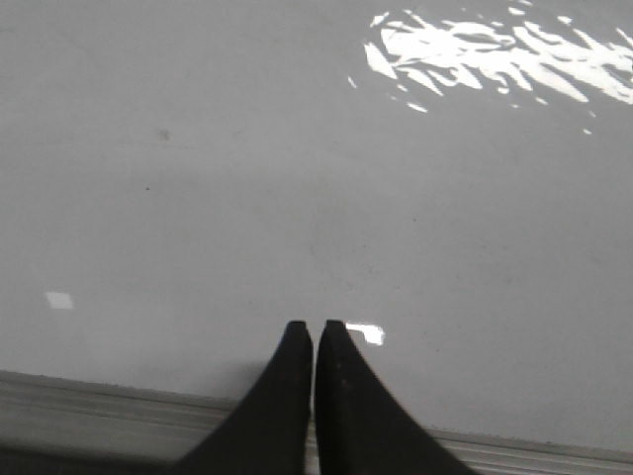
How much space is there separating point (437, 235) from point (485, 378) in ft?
0.146

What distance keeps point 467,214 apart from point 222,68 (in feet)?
0.298

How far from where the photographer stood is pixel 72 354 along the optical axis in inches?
5.82

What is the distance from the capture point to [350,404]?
0.258 ft

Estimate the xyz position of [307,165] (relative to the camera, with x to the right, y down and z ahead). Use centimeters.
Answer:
(-0.3, -1.7, 15.4)

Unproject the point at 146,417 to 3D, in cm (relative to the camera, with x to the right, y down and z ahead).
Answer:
(-4.8, 5.6, 13.9)

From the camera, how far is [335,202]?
0.153 metres

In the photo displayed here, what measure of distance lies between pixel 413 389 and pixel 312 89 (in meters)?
0.098

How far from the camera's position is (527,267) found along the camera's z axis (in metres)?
0.149

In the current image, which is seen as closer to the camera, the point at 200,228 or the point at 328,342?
the point at 328,342

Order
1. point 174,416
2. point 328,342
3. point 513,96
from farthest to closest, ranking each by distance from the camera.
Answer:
point 513,96 → point 174,416 → point 328,342

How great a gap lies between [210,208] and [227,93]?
38mm

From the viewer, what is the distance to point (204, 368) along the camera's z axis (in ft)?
0.485

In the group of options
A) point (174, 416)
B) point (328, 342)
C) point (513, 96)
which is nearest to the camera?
point (328, 342)

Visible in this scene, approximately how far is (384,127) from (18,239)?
11.9 cm

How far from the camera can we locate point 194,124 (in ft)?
0.515

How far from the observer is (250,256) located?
15.1 cm

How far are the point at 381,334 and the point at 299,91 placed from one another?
0.265ft

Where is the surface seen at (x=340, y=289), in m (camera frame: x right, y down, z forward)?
(0.007, 0.022, 0.150)

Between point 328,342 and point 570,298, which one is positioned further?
point 570,298

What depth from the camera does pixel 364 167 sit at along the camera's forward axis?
15.4 cm

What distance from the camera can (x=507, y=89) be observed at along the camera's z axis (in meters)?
0.162

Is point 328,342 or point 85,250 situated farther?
point 85,250
